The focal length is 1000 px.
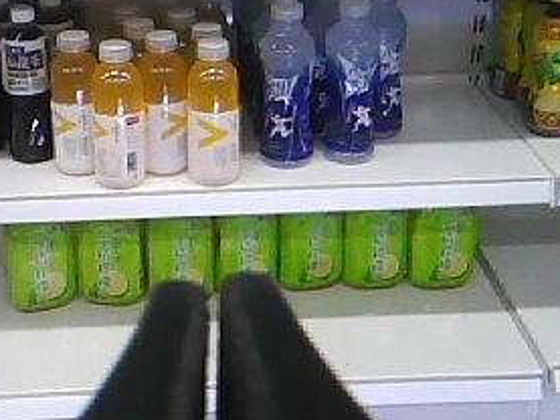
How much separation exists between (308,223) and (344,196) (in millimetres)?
186

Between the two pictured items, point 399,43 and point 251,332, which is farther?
point 399,43

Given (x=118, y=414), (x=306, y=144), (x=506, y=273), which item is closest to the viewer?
(x=118, y=414)

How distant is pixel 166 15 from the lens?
1.31 meters

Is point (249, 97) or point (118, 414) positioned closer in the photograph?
point (118, 414)

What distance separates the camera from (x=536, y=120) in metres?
1.42

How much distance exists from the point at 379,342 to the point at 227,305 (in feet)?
4.38

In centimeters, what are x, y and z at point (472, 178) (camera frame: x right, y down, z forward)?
(24.6, -4.1, 130.8)

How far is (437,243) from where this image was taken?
1500 mm

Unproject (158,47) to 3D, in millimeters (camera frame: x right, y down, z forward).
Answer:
(-150, -201, 1218)

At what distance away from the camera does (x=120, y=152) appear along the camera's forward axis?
1.22m

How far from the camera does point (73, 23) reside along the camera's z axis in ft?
4.14

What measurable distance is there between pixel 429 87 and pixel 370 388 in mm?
484

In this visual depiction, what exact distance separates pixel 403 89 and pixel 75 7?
542 mm

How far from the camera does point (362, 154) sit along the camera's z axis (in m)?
1.33

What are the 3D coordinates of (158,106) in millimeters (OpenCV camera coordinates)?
(-151, -129, 1233)

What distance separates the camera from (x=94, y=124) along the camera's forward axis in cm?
121.2

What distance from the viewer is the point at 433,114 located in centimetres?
148.0

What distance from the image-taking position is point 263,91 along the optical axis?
51.43 inches

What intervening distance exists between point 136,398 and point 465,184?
1237mm

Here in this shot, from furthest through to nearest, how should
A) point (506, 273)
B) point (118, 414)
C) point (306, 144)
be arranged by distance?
point (506, 273) > point (306, 144) > point (118, 414)

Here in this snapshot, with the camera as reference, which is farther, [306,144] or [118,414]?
[306,144]

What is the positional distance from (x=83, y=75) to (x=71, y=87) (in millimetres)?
23
